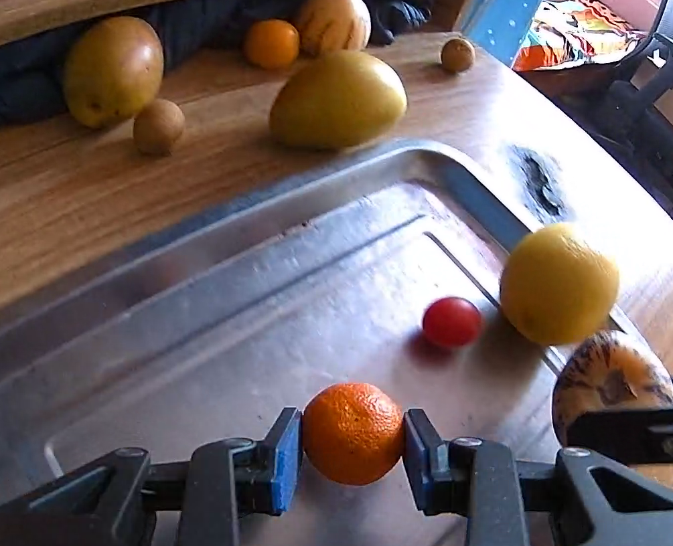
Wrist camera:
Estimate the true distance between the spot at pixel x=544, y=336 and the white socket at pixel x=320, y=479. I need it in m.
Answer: I don't see any white socket in this image.
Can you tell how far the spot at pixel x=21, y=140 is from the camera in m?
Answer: Close to 0.223 m.
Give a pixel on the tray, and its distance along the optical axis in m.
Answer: x=14, y=346, 0.154 m
